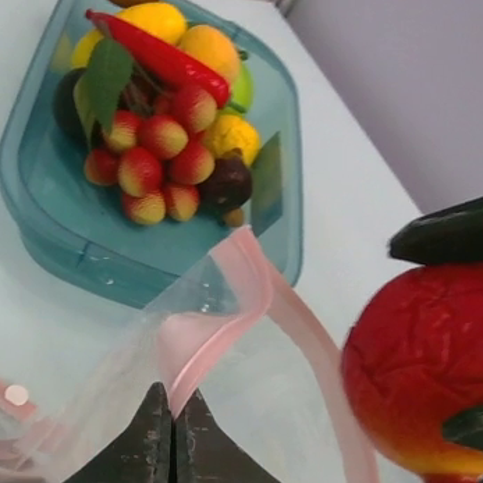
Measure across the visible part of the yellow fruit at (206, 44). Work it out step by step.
Real size ~ 5.9 cm
Opposite edges: (186, 30), (240, 68)
Size in the image = sqrt((240 - 186)**2 + (68 - 30)**2) = 66 px
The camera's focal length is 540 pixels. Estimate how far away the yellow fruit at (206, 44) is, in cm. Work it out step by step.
Depth = focal length * real size / size in the image = 540 * 5.9 / 66 = 48.3 cm
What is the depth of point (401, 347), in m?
0.153
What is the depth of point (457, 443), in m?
0.141
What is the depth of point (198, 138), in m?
0.476
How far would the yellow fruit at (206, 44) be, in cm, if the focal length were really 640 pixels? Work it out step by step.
Depth = focal length * real size / size in the image = 640 * 5.9 / 66 = 57.2 cm
